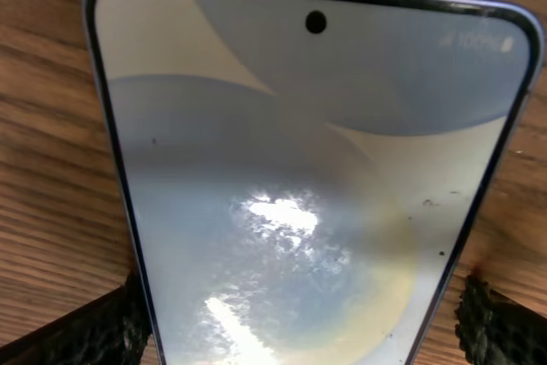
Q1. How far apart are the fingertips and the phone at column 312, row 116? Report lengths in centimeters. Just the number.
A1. 5.6

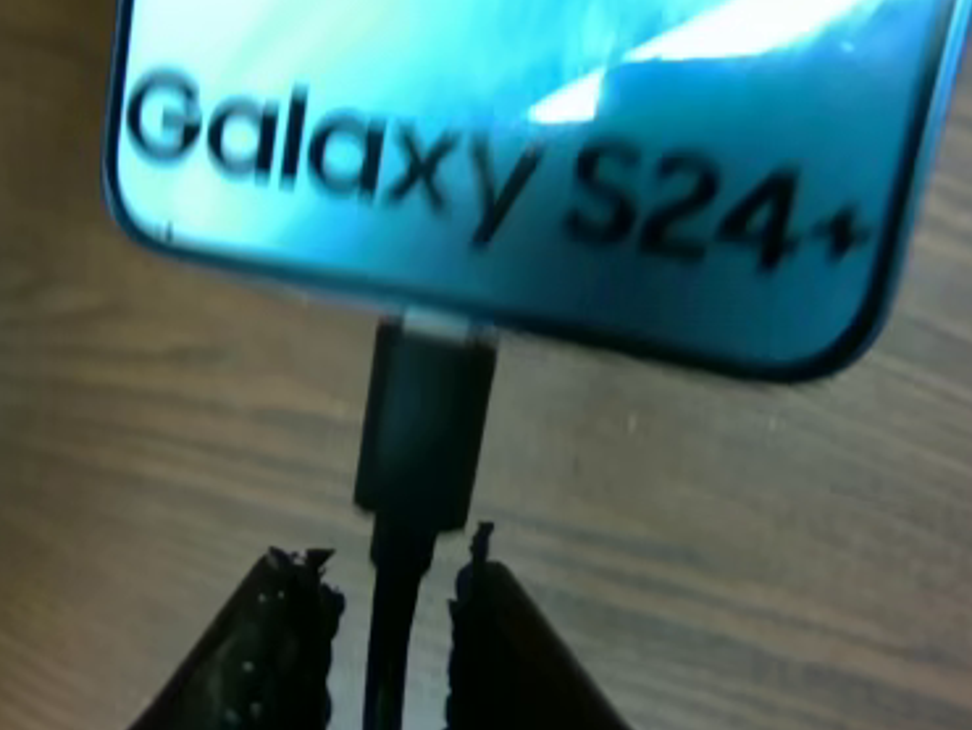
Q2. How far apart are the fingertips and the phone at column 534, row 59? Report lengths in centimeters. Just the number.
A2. 6.0

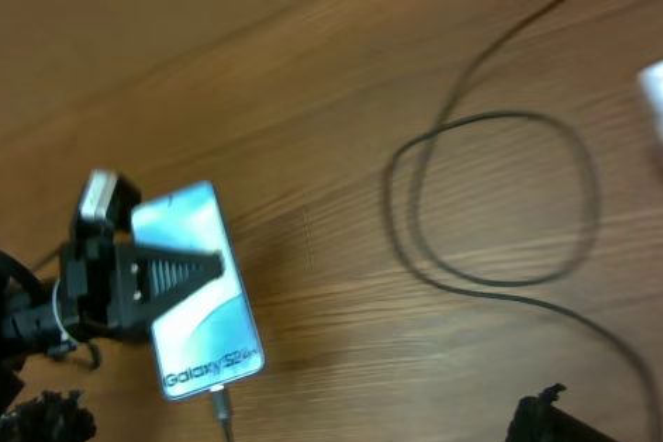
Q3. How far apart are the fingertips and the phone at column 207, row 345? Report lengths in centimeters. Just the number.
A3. 24.3

